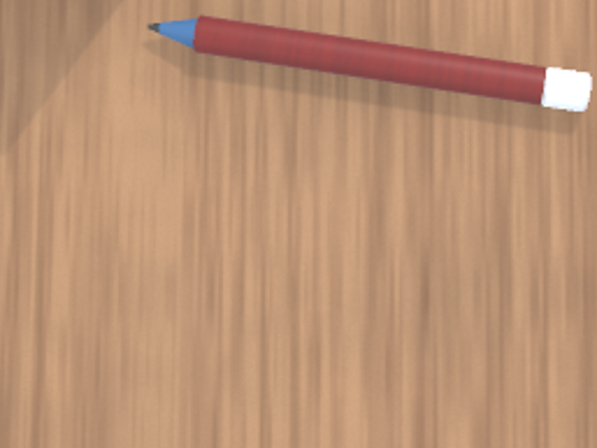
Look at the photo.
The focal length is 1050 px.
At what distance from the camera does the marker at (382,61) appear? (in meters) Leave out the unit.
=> 0.316
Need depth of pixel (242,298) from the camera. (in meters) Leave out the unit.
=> 0.332
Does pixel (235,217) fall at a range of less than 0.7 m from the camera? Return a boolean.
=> true
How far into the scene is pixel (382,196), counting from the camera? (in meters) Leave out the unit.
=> 0.327
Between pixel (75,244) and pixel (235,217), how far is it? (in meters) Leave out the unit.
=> 0.052
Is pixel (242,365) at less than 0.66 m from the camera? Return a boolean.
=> true
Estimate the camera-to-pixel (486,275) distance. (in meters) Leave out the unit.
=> 0.322
